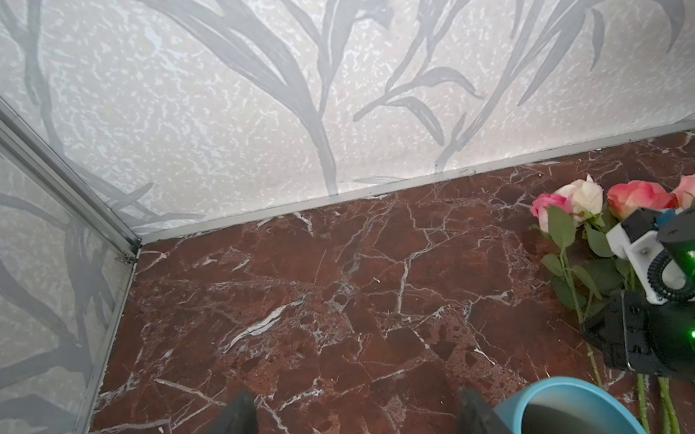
The distance from the camera to the surface at <469, 284> comes out to 0.468m.
Measured from the camera, the closer of the surface at <217, 35> and the surface at <646, 45> is the surface at <217, 35>.
The surface at <347, 348> sits 0.439m from the camera.
